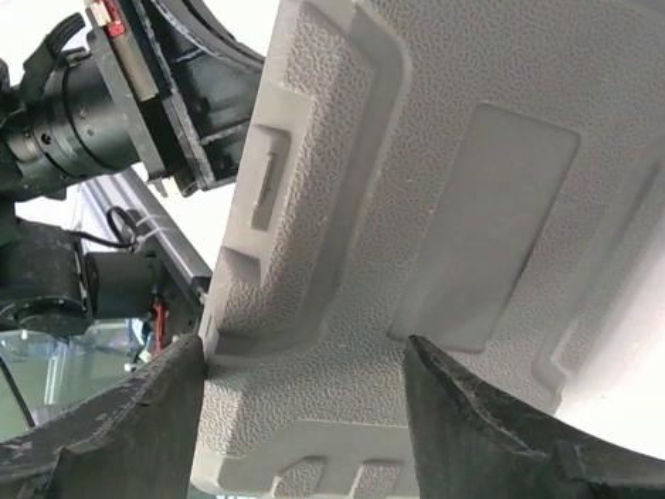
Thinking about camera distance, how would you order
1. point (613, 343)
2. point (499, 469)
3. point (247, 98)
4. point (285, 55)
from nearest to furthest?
point (499, 469) < point (285, 55) < point (613, 343) < point (247, 98)

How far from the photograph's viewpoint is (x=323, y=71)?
0.121 metres

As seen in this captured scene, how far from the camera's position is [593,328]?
18.3cm

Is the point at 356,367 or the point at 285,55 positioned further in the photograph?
the point at 356,367

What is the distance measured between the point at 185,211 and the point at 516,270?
38.4 cm

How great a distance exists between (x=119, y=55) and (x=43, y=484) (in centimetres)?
23.3

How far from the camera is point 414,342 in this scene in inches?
5.42

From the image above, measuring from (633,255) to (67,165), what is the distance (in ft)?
0.849

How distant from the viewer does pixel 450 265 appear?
0.149 meters

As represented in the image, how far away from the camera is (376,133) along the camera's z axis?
0.129 metres

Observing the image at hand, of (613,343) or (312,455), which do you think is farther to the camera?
(613,343)

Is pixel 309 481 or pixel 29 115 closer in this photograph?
pixel 309 481

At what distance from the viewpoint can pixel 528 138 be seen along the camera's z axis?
143 mm

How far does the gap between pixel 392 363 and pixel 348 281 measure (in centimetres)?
3.1

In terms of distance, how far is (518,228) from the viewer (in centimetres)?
15.3

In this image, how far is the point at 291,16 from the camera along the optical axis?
0.117 metres

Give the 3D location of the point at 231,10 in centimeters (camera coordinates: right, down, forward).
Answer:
(-7.8, -18.3, 43.2)

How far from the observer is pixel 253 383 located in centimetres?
14.1

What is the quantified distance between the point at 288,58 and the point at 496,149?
0.057 metres

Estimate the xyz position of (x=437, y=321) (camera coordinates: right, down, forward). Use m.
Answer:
(0.029, 0.020, 0.155)

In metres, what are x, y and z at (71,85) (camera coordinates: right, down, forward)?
(-0.126, -0.079, 0.266)

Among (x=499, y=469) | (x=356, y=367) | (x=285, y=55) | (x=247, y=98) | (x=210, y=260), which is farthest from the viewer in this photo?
(x=210, y=260)
